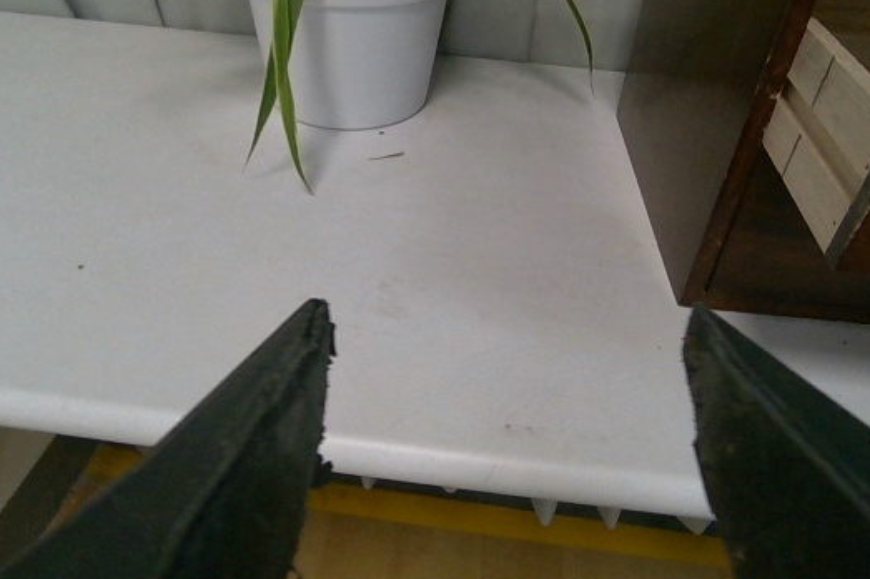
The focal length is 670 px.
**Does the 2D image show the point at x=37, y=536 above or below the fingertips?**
below

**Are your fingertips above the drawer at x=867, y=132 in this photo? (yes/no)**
no

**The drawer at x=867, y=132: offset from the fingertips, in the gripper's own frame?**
0.155 m right / 0.033 m down / 0.152 m forward

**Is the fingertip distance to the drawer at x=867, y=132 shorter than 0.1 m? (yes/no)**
no

